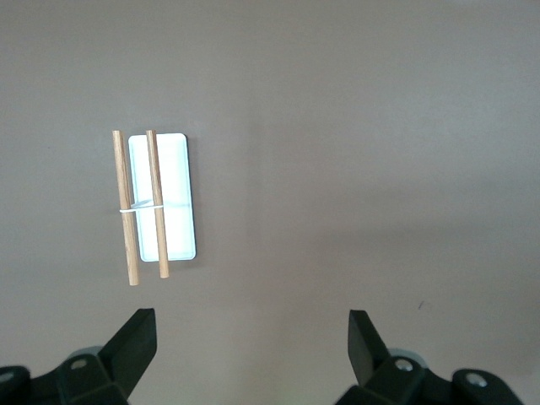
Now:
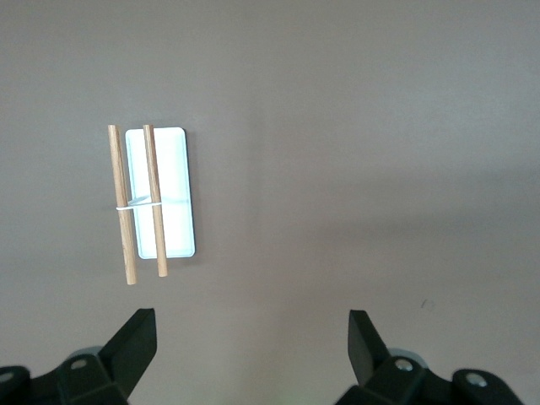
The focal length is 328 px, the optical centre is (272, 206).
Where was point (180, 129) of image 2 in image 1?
[182, 135]
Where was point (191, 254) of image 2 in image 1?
[192, 257]
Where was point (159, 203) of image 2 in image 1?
[161, 206]
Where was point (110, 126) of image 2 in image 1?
[115, 132]
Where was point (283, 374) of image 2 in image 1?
[282, 375]
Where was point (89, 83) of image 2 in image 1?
[94, 91]
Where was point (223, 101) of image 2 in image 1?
[223, 107]
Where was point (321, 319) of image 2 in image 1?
[319, 320]
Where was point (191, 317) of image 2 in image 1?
[192, 319]
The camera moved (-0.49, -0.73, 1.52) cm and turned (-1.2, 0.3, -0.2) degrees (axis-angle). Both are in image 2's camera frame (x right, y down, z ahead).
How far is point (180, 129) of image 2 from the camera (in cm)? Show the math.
Same point in image 1: (182, 135)
Lens distortion: small
With the camera's turn undone = (182, 135) rotated by (1.2, -0.3, 0.2) degrees = (180, 127)
Disparity in y = 127 − 129 = -2 px, too small to triangulate
Depth by eye ≈ 58.7 cm
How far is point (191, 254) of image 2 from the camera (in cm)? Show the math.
Same point in image 1: (192, 257)
Lens distortion: small
With the camera's turn undone = (192, 257) rotated by (1.2, -0.3, 0.2) degrees = (190, 250)
Disparity in y = 250 − 254 = -4 px, too small to triangulate
Depth by eye ≈ 62.5 cm
